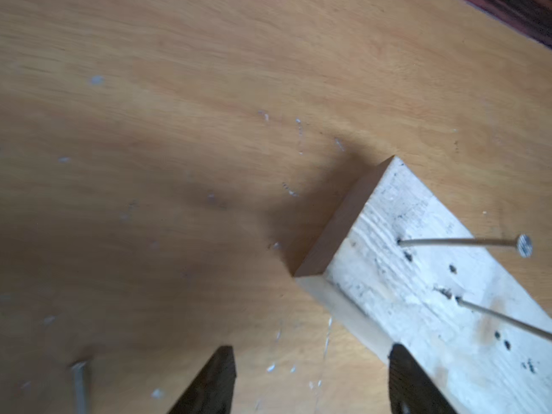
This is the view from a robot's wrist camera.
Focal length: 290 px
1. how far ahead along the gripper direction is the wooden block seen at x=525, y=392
3 cm
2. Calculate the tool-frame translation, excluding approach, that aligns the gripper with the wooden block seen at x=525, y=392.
Right 12 cm; down 7 cm
